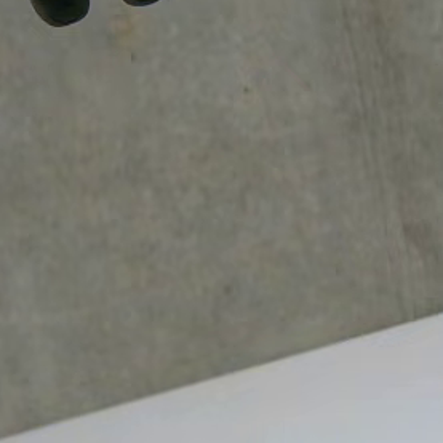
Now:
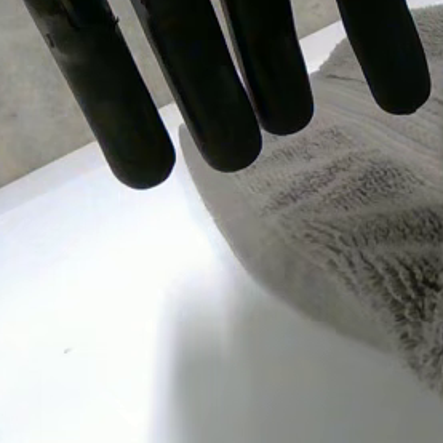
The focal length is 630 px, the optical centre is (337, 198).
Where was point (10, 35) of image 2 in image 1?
[43, 318]
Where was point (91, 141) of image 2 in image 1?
[86, 413]
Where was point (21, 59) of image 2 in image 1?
[46, 338]
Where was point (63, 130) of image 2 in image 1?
[64, 399]
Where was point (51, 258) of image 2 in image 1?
out of view
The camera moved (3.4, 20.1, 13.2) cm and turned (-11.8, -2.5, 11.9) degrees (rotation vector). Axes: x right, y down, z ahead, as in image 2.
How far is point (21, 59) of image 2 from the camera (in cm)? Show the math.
In image 1: (46, 338)
Lens distortion: small
With the camera's turn undone = (46, 338) rotated by (11.8, 2.5, -11.9) degrees = (107, 257)
Disparity in y = 257 − 59 = 198 px
Pixels from centre = 257 − 198 = 59 px
Depth = (focal length × move down − pixels from centre × move ahead) / disparity = (630 × 20.1 − 59 × 13.2) / 198 = (12663 − 778.8) / 198 = 11884.2 / 198 = 60.0 cm
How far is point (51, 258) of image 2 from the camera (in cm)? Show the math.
In image 1: out of view, so can't triangulate
Depth ≈ 40.2 cm
